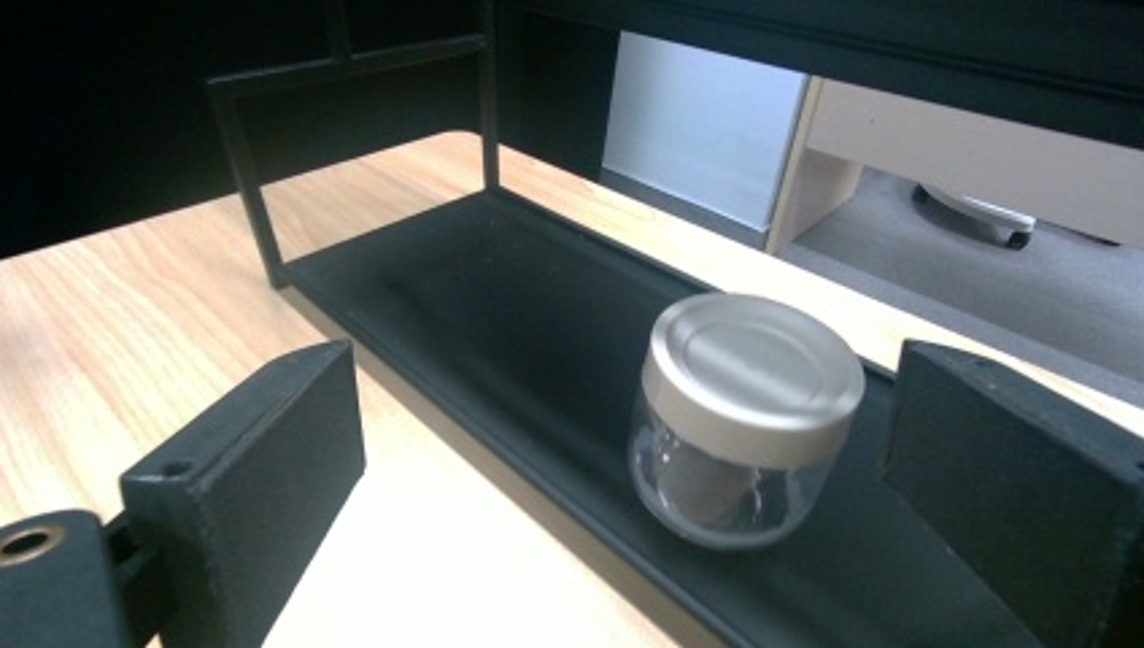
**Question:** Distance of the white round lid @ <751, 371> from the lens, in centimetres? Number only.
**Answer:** 21.5

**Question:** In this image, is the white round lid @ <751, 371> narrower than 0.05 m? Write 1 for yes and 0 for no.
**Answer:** 0

